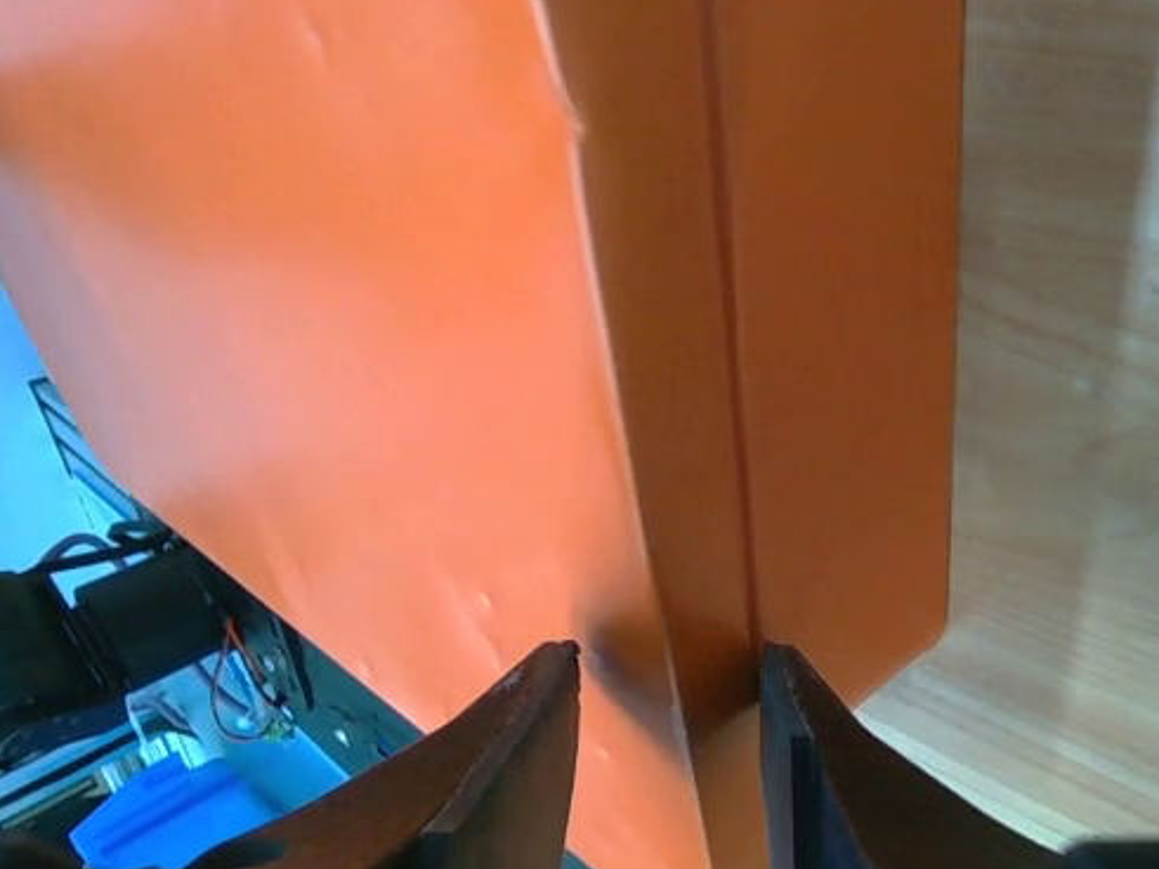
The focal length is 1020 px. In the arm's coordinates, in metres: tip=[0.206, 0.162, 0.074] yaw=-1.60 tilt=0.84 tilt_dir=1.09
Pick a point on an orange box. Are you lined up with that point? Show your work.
Orange box: pixel (470, 242)
Where the gripper would land, going straight down: (667, 663)
Error right in the image ≈ -0.017 m
Error up in the image ≈ 0.061 m
Image right, in the arm's axes = (cos(yaw), sin(yaw)) = (cos(-1.60), sin(-1.60)) = (-0.029, -1.000)
Image up, in the arm's axes = (-sin(yaw), cos(yaw)) = (1.000, -0.029)
Move = error right × image right + error up × image up = -0.017 × (-0.029, -1.000) + 0.061 × (1.000, -0.029) = (0.061, 0.015) m
Target = tip + move = (0.206, 0.162) + (0.061, 0.015) = (0.267, 0.177) m
Distance to move = √(0.061² + 0.015²) = 0.063 m
Lined up (within 0.02 m)? 0.063 ≥ 0.02, so no
